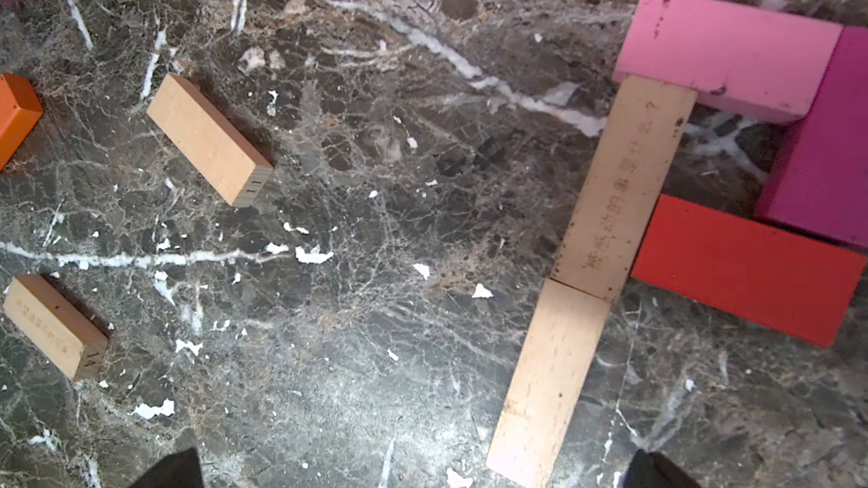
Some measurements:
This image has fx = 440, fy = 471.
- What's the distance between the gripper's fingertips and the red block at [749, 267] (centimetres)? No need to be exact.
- ~13 centimeters
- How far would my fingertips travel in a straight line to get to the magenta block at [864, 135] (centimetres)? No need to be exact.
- ~17 centimeters
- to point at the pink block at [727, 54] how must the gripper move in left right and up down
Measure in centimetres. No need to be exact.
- 11 centimeters right / 7 centimeters up
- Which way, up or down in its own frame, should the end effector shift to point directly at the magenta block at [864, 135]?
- up
